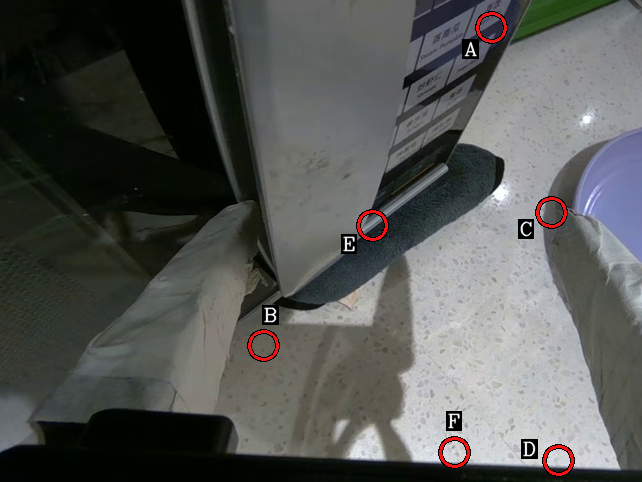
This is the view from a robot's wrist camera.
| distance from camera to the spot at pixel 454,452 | 0.218 metres |
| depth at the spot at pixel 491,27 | 0.139 metres |
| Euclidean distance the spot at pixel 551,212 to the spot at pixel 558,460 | 0.154 metres |
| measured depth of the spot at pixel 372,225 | 0.234 metres |
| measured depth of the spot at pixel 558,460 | 0.217 metres |
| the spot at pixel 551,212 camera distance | 0.279 metres |
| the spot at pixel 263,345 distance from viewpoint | 0.239 metres |
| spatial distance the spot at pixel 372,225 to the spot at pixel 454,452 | 0.127 metres |
